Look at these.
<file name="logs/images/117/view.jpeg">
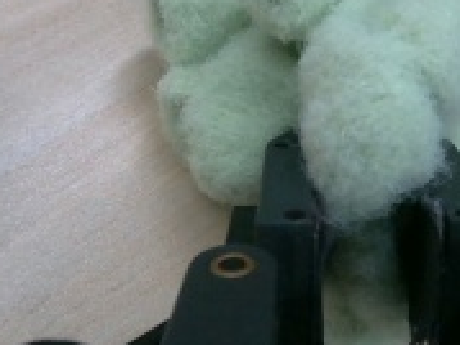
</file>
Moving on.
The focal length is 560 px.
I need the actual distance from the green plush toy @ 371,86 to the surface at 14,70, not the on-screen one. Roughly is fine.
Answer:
0.07 metres
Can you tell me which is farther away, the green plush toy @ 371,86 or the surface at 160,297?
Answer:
the surface at 160,297
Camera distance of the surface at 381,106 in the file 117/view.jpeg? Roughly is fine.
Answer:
0.07 metres
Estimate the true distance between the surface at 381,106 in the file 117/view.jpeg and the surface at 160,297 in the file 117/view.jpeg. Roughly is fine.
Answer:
0.06 metres
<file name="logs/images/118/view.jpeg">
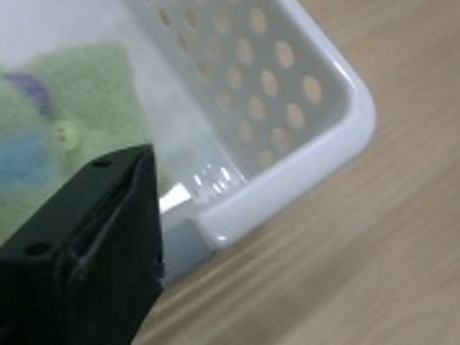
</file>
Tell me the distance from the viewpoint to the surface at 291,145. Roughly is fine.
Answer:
0.19 metres
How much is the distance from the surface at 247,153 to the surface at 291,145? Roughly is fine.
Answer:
0.03 metres
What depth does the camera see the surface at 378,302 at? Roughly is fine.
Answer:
0.22 metres
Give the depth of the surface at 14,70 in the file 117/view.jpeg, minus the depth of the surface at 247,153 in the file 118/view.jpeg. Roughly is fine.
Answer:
-0.11 metres
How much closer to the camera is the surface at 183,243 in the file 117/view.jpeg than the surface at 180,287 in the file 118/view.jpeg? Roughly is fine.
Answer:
0.10 metres
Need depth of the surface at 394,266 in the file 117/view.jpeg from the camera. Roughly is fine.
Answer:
0.09 metres
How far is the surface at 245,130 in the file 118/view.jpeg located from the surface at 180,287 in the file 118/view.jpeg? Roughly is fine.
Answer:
0.06 metres
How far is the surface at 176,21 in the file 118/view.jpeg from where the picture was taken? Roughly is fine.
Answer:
0.23 metres
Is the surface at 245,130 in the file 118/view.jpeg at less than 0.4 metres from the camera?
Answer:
yes
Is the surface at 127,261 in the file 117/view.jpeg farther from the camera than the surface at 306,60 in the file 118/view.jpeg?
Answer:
no
